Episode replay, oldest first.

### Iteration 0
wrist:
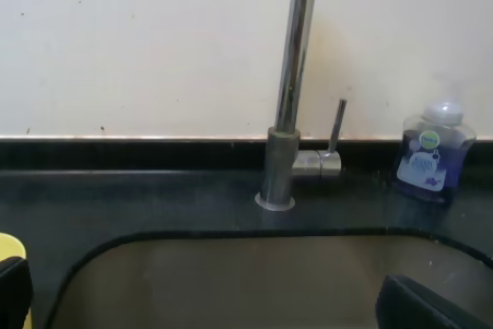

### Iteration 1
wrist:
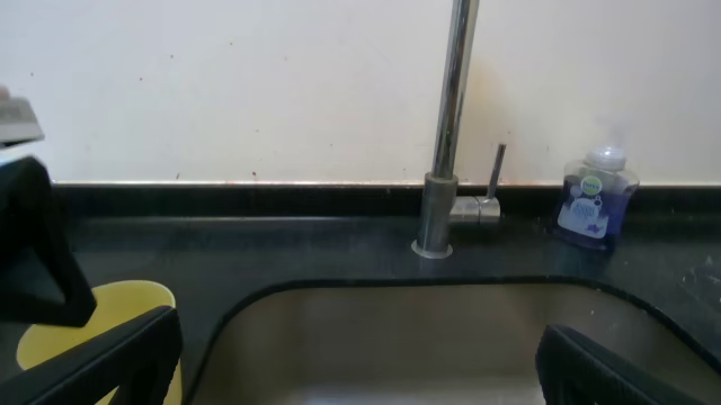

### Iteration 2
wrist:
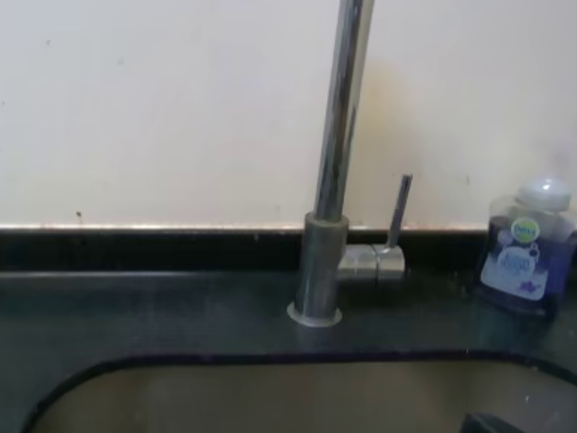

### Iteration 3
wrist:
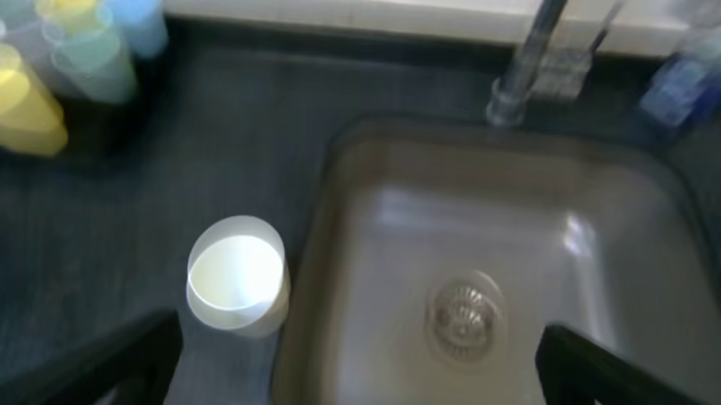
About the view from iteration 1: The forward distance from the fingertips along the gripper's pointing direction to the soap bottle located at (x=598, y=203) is 272 mm.
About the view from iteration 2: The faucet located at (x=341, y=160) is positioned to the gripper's right.
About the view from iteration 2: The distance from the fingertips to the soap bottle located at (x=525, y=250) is 383 mm.
